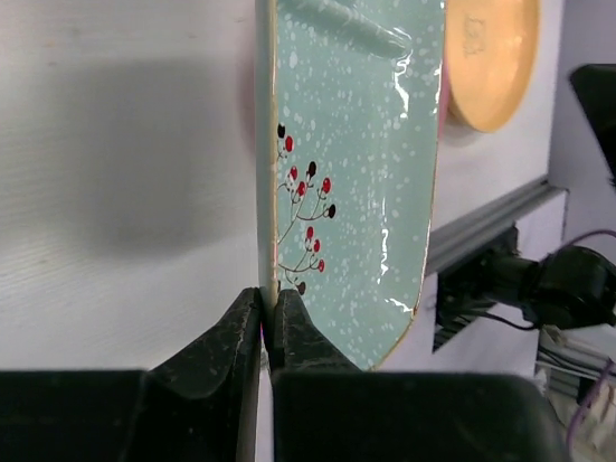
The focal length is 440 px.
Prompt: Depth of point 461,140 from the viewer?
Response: 506 millimeters

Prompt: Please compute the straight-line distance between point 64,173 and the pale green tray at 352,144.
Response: 151 millimeters

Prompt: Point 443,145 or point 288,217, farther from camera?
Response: Point 443,145

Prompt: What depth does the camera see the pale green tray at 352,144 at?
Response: 199 millimeters

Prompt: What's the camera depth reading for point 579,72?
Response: 296 millimeters

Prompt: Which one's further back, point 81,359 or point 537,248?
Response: Point 537,248

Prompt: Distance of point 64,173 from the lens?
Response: 225 millimeters

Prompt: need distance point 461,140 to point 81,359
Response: 438 millimeters

